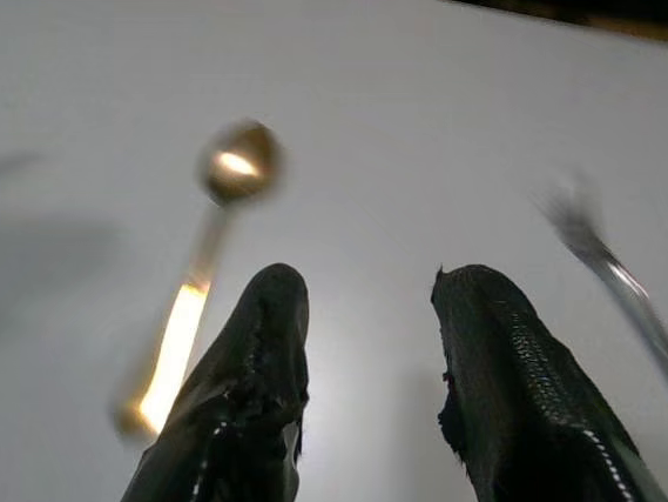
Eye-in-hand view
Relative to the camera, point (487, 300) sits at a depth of 3.2 inches.
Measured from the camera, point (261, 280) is 3.7 inches away.
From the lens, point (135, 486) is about 2.4 inches away.
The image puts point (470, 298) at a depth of 3.3 inches.
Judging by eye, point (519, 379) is 2.6 inches from the camera.
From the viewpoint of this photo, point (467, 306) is 3.3 inches away.
